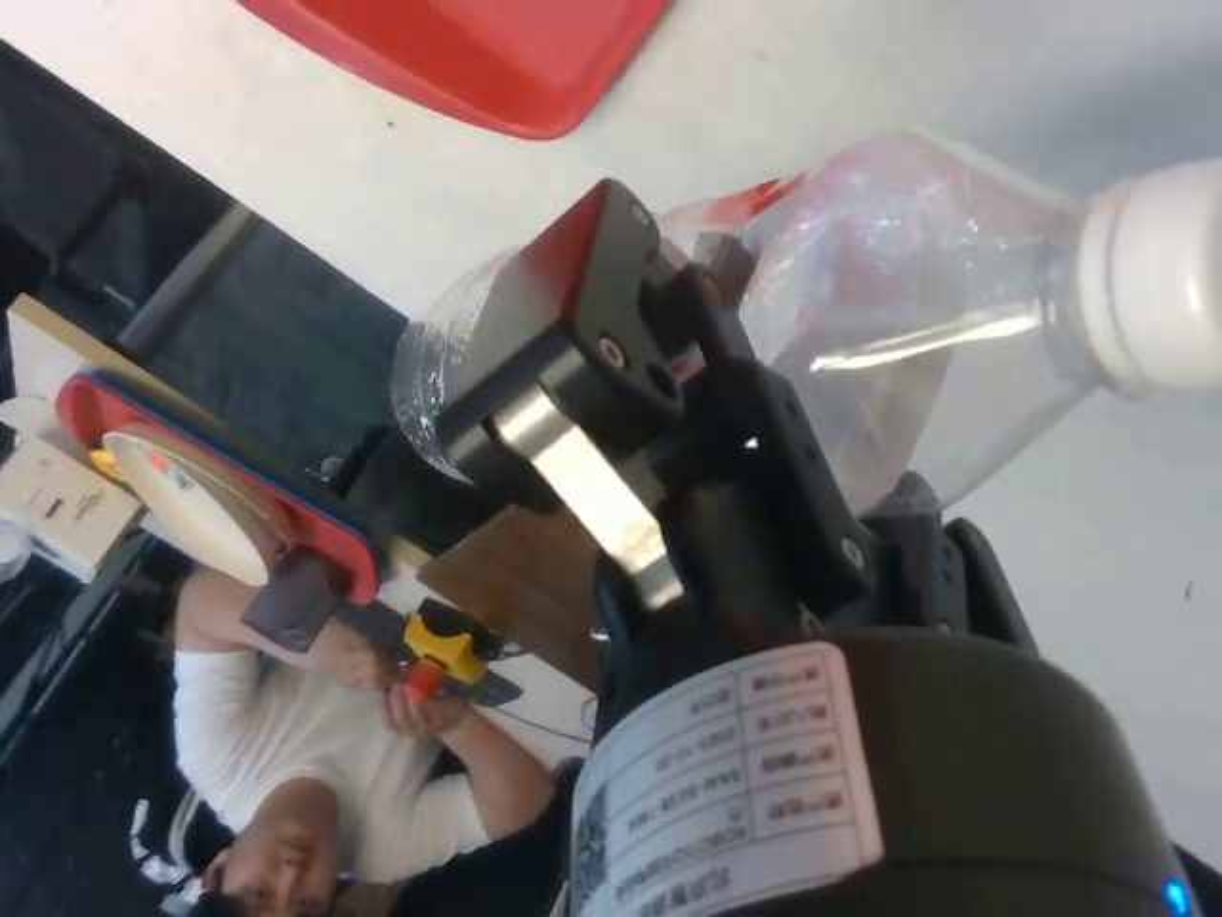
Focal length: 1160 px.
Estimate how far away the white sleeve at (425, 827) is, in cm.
177.2
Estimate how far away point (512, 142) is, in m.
0.481
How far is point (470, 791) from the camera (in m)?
1.755
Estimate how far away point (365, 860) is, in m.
1.762
